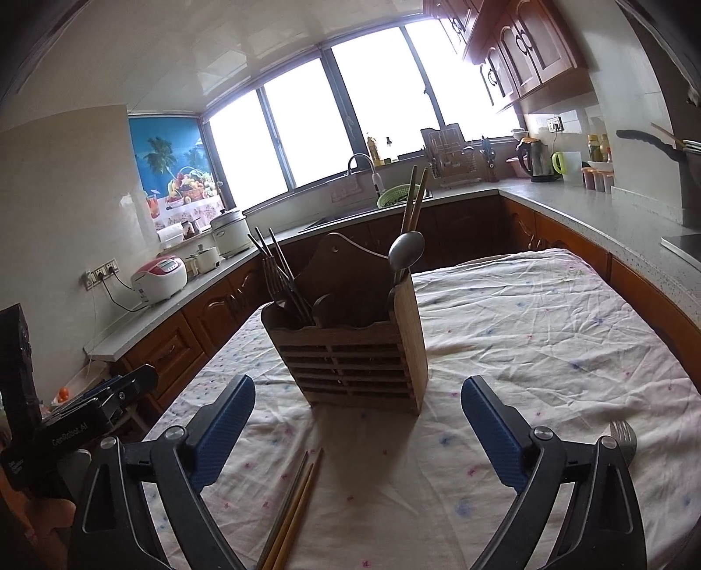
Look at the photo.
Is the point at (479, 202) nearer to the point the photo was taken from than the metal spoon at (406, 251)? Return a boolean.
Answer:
false
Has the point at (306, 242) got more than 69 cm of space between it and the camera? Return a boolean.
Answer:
true
